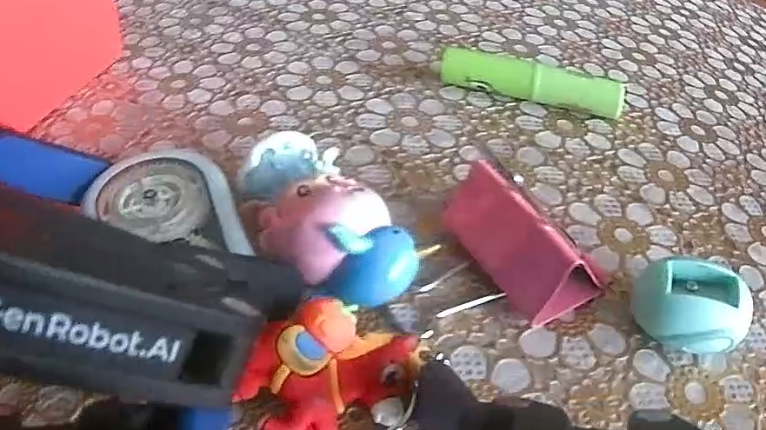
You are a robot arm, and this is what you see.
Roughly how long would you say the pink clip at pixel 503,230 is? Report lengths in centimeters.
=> Along its longest axis, the pink clip at pixel 503,230 measures 5.3 centimeters.
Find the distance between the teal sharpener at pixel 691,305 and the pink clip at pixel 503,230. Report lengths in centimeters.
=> Measured in 3D, the distance from the teal sharpener at pixel 691,305 to the pink clip at pixel 503,230 is 6.1 centimeters.
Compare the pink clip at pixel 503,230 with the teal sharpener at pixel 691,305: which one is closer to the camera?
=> Out of the pink clip at pixel 503,230 and the teal sharpener at pixel 691,305, closest to the camera is the teal sharpener.
